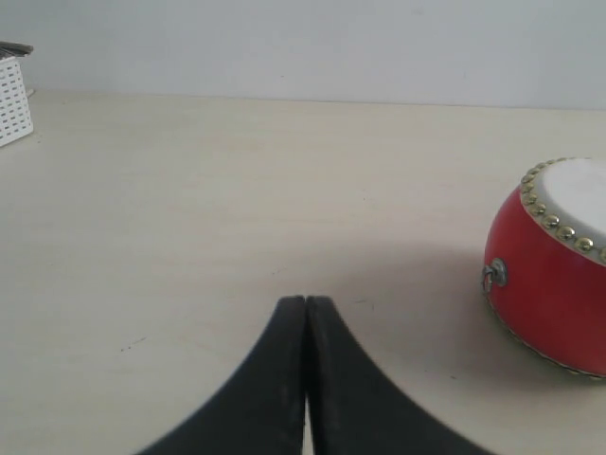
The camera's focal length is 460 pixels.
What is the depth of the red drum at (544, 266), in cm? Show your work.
Physical span ≈ 12.7 cm
Endpoints: (544, 163), (544, 355)
Apparent span = 355 − 163 = 192 px
Depth = focal length × physical span / apparent span = 460 × 12.7 / 192 = 30.4 cm
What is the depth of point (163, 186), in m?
0.475
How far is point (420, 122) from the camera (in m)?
0.622
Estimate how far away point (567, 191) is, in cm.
29.4
